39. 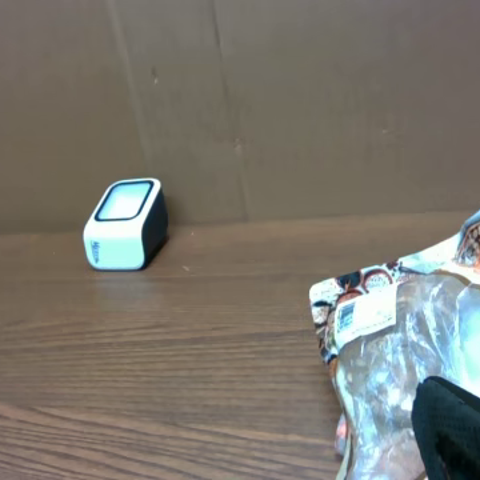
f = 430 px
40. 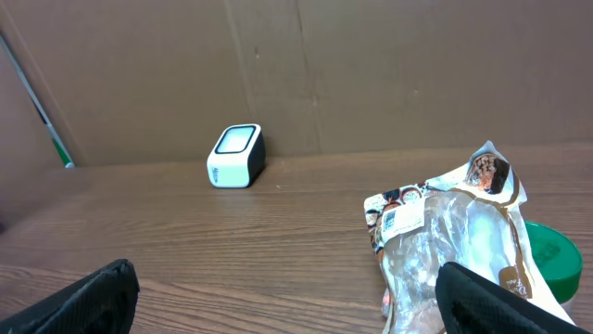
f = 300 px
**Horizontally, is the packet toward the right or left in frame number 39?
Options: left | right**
right

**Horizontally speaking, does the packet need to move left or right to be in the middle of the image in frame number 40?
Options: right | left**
left

